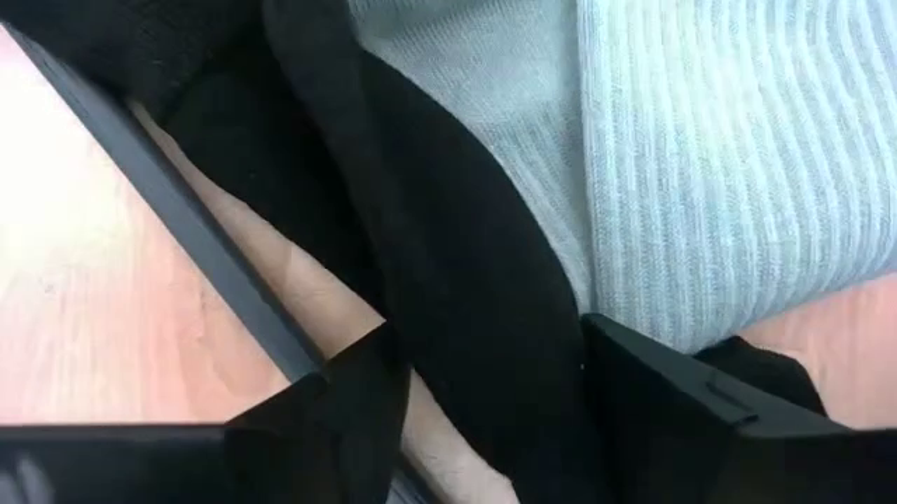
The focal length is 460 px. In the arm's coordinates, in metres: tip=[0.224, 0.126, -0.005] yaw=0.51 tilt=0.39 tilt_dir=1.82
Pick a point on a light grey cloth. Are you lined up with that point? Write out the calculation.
Light grey cloth: pixel (683, 119)
Where the gripper would land: (493, 332)
Offset right in the image ≈ 0.039 m
Offset up in the image ≈ 0.048 m
Image right, in the arm's axes = (cos(yaw), sin(yaw)) = (cos(0.51), sin(0.51)) = (0.873, 0.488)
Image up, in the arm's axes = (-sin(yaw), cos(yaw)) = (-0.488, 0.873)
Move = offset right · image right + offset up · image up = 0.039 · (0.873, 0.488) + 0.048 · (-0.488, 0.873) = (0.011, 0.061) m
Goal = tip + move = (0.224, 0.126) + (0.011, 0.061) = (0.235, 0.187) m
Distance to move = √(0.011² + 0.061²) = 0.062 m
Lined up (within 0.02 m)? 0.062 ≥ 0.02, so no
